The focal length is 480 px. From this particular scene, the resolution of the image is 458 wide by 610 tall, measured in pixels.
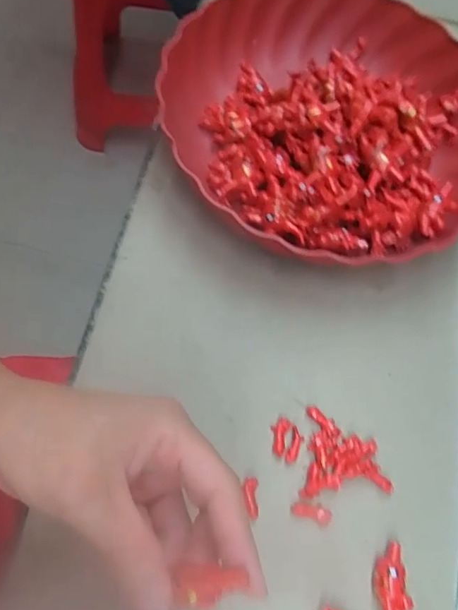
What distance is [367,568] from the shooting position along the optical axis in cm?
27.4

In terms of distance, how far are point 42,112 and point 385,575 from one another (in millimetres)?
1389

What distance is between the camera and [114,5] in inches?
41.30

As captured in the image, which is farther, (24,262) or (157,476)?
(24,262)

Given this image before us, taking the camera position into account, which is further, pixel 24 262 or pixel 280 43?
pixel 24 262

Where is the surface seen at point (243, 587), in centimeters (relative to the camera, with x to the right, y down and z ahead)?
(0.5, 10.5, 17.2)

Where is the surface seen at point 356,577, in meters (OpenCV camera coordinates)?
(0.073, 0.157, 0.270)

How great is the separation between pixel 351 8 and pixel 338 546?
0.396 metres

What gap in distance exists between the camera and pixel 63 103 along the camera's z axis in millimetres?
1274

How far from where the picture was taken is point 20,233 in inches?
63.79

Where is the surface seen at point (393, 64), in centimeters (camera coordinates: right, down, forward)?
(13.1, -19.2, 40.9)

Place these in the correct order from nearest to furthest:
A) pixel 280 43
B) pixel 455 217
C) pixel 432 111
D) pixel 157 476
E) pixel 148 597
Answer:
pixel 148 597 → pixel 157 476 → pixel 455 217 → pixel 432 111 → pixel 280 43

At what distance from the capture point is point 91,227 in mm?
1493

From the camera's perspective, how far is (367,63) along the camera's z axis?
415 mm

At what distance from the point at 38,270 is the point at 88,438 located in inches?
45.17

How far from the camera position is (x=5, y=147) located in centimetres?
145.9

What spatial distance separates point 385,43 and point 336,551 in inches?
15.02

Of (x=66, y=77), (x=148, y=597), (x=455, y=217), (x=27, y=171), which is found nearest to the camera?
(x=148, y=597)

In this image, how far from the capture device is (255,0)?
39.0 cm

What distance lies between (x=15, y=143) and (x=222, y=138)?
1.287 metres

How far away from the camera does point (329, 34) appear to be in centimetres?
42.2

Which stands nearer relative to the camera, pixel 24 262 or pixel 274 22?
pixel 274 22
